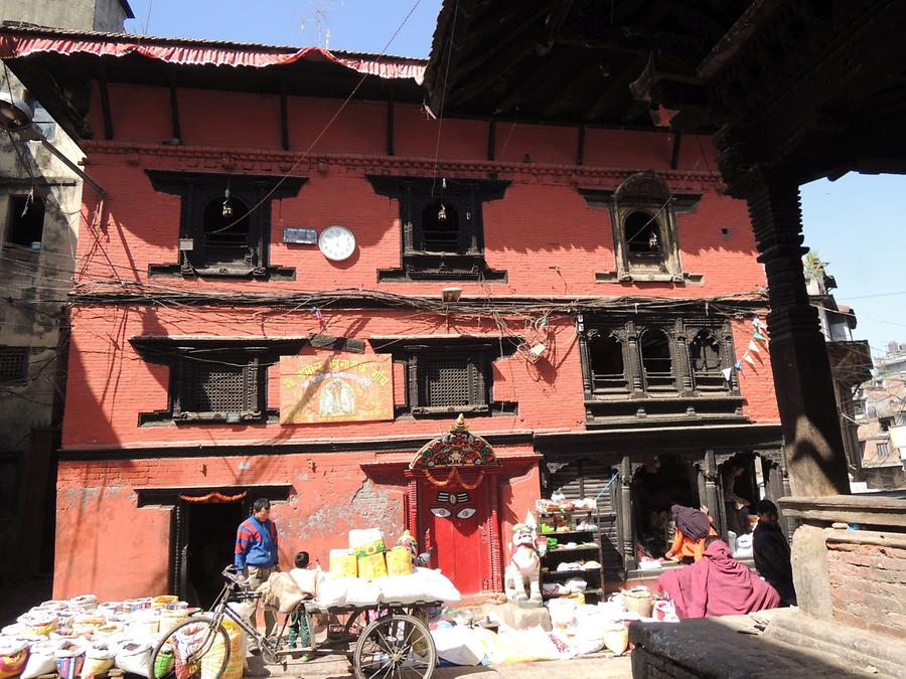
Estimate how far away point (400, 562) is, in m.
7.25
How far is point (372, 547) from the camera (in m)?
7.25
